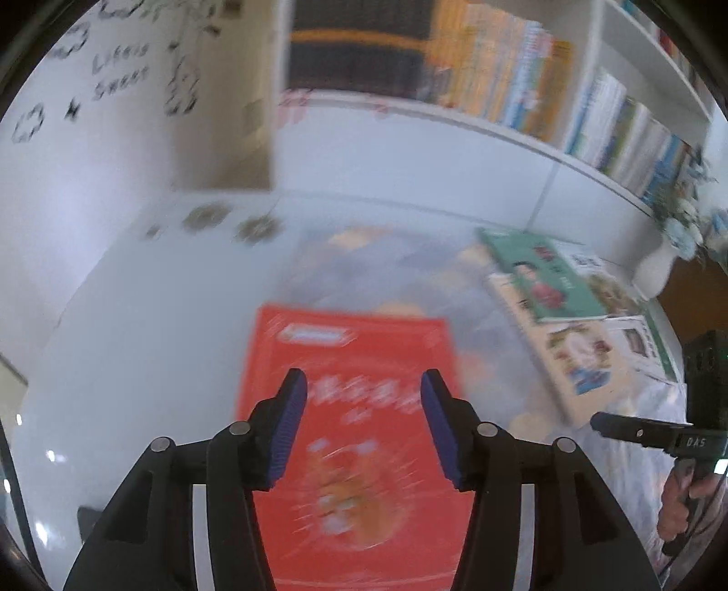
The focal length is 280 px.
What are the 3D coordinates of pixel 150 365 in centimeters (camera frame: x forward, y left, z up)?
(22.0, 21.4, -6.2)

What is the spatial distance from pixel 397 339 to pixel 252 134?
9.947 feet

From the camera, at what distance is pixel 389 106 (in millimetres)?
343

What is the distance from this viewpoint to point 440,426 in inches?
3.36

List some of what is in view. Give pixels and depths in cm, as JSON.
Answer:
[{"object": "red book", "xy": [350, 409], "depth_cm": 18.5}]

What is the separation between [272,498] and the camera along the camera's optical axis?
0.444 feet

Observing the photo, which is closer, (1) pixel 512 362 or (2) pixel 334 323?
(2) pixel 334 323

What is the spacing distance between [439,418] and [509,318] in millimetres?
270

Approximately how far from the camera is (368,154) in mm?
407

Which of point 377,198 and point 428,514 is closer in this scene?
point 428,514

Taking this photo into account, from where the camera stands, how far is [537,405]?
0.762ft

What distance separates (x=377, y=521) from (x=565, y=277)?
441mm

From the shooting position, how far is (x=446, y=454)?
0.248ft

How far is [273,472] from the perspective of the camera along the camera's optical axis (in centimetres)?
6.6

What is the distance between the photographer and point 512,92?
326 mm

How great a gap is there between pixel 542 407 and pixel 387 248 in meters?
0.281

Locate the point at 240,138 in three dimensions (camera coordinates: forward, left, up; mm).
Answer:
(2161, 1158, 1583)

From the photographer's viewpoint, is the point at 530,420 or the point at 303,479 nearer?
the point at 303,479
